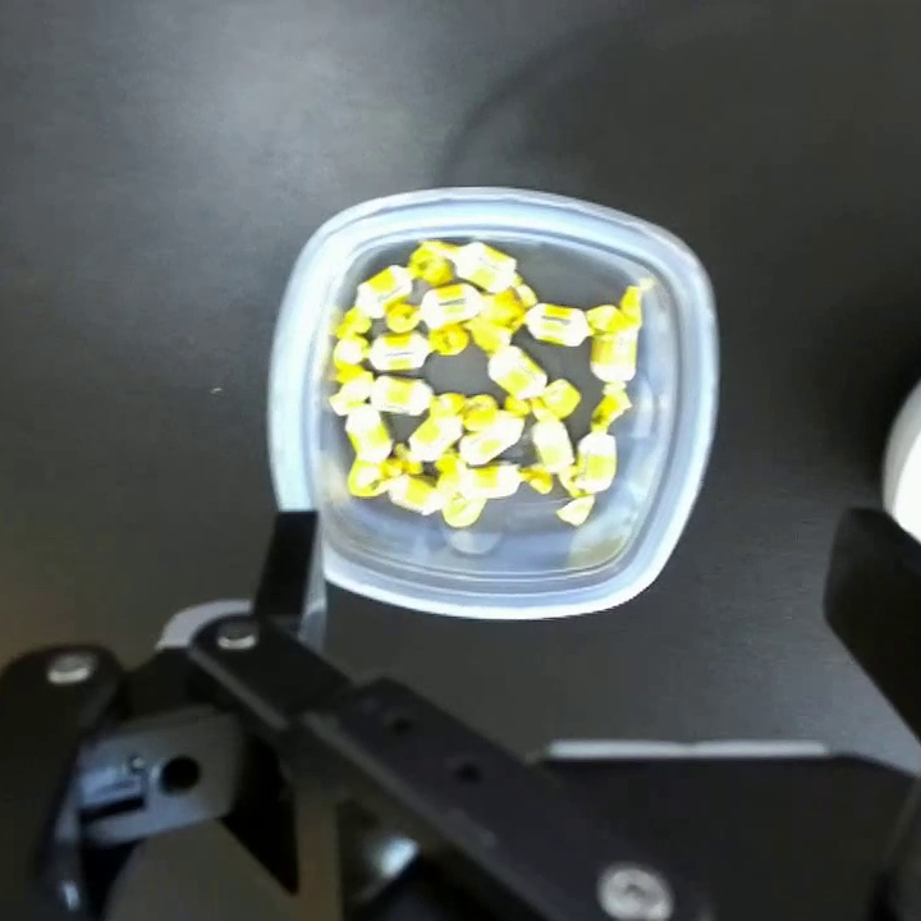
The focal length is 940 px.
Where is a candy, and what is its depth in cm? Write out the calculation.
Pixel: (399, 394)
Edge pixels: (371, 391), (432, 399)
Apparent size = √((432 − 371)² + (399 − 391)²) = 62 px
Physical size ≈ 2.8 cm
Distance from the camera = focal length × physical size ÷ apparent size = 940 × 2.8 ÷ 62 = 42.5 cm
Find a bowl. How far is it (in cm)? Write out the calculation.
Pixel: (513, 567)
Edge pixels: (270, 383), (712, 423)
Apparent size = √((712 − 270)² + (423 − 383)²) = 444 px
Physical size ≈ 19.6 cm
Distance from the camera = focal length × physical size ÷ apparent size = 940 × 19.6 ÷ 444 = 41.5 cm
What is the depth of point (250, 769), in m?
0.117
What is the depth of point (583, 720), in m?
0.477
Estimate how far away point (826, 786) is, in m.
0.092
